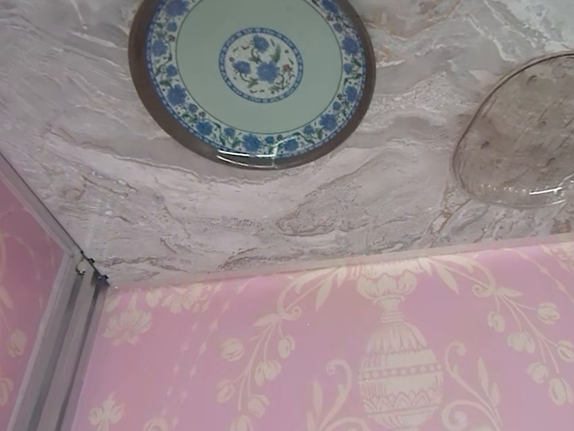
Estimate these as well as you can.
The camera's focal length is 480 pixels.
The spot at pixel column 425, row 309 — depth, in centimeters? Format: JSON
{"answer_cm": 48.5}
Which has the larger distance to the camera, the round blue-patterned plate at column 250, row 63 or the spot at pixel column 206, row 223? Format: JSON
{"answer": "spot at pixel column 206, row 223"}
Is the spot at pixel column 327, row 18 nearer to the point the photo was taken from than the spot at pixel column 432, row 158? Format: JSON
{"answer": true}
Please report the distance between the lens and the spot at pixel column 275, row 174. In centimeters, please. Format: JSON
{"answer_cm": 40.7}
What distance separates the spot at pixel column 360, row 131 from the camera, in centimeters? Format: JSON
{"answer_cm": 37.1}
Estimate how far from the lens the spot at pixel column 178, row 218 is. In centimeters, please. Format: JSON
{"answer_cm": 45.0}
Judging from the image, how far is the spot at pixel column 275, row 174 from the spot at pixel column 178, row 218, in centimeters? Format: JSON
{"answer_cm": 10.2}
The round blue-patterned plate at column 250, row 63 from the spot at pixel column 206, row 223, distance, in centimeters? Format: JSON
{"answer_cm": 17.1}
